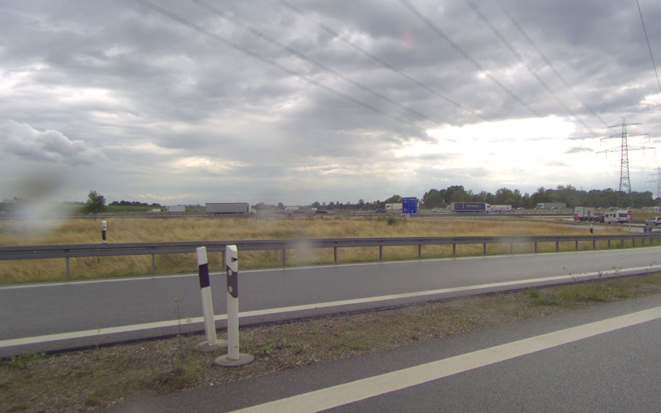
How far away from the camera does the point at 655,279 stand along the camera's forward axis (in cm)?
949

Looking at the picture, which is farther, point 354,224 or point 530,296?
point 354,224

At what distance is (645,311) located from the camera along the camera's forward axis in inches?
243

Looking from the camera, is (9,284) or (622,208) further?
(622,208)

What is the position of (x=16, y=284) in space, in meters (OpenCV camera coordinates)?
(-6.54, 1.56, 8.47)

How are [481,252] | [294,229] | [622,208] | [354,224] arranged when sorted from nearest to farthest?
[481,252] → [294,229] → [354,224] → [622,208]

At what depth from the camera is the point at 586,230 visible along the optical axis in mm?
24318

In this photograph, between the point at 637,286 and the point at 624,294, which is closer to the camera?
the point at 624,294

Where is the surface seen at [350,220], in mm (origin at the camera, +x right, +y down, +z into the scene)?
(2326, 1635, 49666)

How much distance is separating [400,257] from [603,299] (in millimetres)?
7940

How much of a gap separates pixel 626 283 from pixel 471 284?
310cm

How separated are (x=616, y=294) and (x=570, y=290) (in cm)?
74

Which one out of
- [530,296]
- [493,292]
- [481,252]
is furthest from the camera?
[481,252]

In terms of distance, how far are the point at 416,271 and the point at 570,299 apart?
408cm

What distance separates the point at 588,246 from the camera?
21.8 meters

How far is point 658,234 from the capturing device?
1328 inches

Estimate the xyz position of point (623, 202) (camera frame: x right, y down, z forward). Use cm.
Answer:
(5094, -68, 7477)

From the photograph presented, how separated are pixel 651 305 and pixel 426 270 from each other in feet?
17.3

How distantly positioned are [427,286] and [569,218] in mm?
77088

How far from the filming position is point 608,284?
8593mm

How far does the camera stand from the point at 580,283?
9.03 meters

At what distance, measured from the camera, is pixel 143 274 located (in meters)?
9.98

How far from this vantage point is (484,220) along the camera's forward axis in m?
73.7
